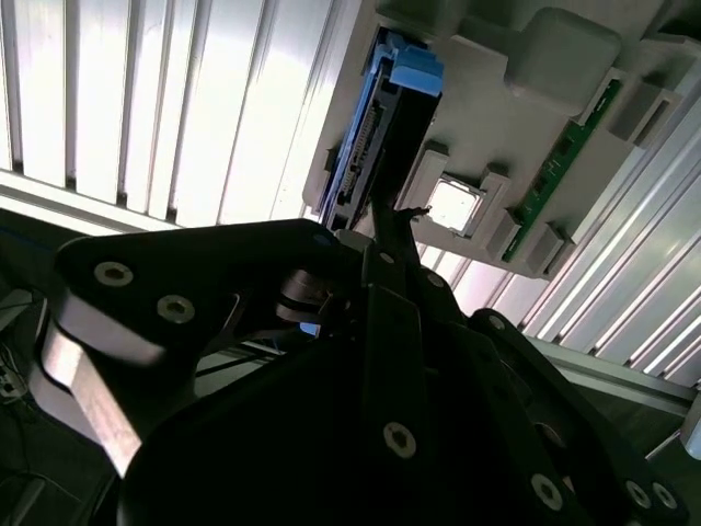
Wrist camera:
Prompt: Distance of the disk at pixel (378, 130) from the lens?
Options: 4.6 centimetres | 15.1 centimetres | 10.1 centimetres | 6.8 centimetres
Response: 15.1 centimetres

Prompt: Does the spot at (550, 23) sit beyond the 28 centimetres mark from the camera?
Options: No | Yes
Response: No

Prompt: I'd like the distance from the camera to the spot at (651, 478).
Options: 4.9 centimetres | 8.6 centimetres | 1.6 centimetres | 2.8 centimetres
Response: 8.6 centimetres

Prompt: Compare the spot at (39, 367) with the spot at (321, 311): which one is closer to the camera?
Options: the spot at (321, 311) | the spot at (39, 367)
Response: the spot at (39, 367)

